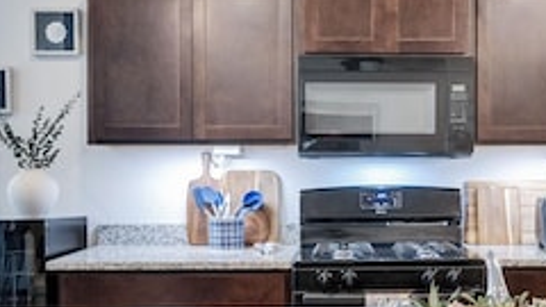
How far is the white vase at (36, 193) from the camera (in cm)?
316.0
